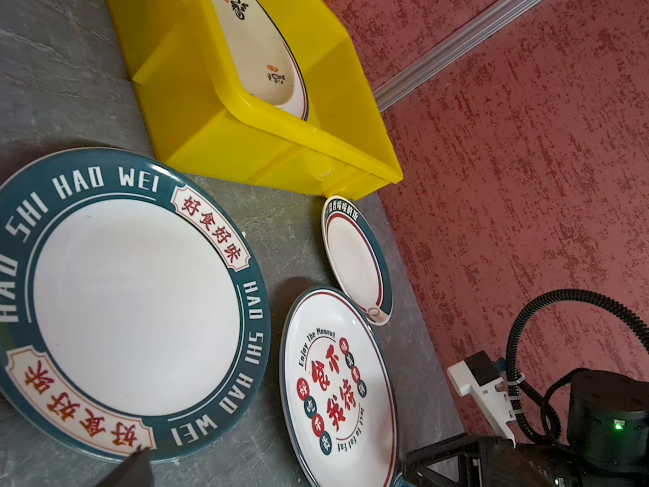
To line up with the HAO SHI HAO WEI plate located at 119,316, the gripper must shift left.
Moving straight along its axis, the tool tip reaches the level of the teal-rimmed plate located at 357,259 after 16in.
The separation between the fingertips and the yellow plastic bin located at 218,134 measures 9in.
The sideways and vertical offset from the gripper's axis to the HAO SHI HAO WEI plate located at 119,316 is 5in to the left and 1in down.
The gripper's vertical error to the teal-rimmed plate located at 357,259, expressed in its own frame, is 5in down.
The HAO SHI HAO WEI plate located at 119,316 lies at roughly 8in from the camera.
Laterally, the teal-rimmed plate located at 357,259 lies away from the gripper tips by 2in to the right.
